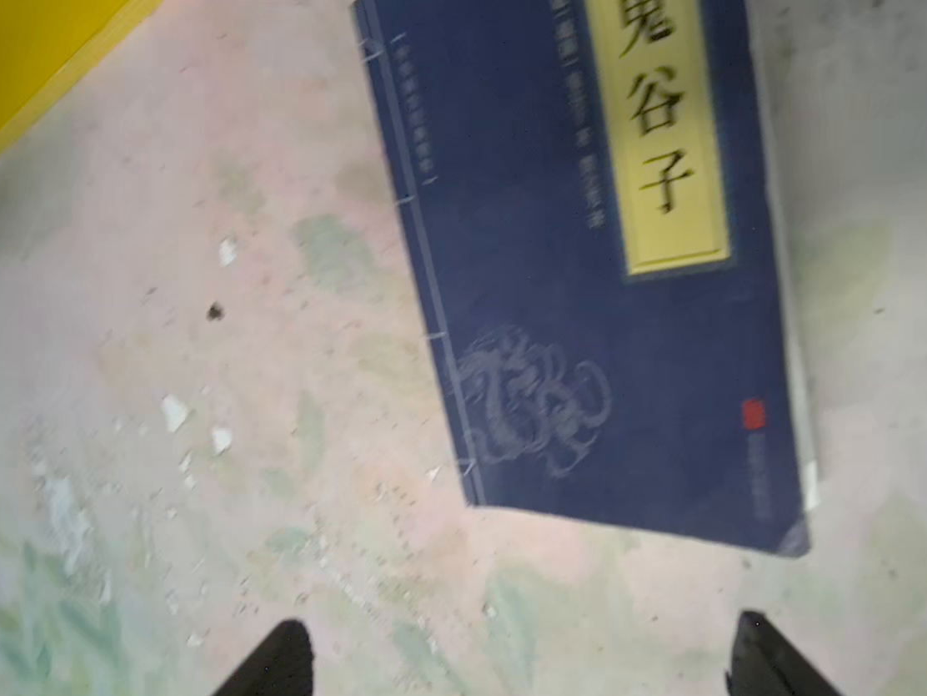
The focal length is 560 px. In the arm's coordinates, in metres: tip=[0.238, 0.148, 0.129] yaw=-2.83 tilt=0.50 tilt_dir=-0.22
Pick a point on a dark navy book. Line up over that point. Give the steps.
Dark navy book: pixel (557, 41)
Where the gripper would land: (642, 413)
Offset right in the image ≈ -0.032 m
Offset up in the image ≈ 0.110 m
Image right, in the arm's axes = (cos(yaw), sin(yaw)) = (cos(-2.83), sin(-2.83)) = (-0.952, -0.307)
Image up, in the arm's axes = (-sin(yaw), cos(yaw)) = (0.307, -0.952)
Move = offset right * image right + offset up * image up = -0.032 * (-0.952, -0.307) + 0.110 * (0.307, -0.952) = (0.064, -0.095) m
Goal = tip + move = (0.238, 0.148) + (0.064, -0.095) = (0.302, 0.053) m
Length of the move = sqrt(0.064^2 + (-0.095)^2) = 0.115 m
Lined up before the move (within 0.02 m)? 0.115 >= 0.02, so no
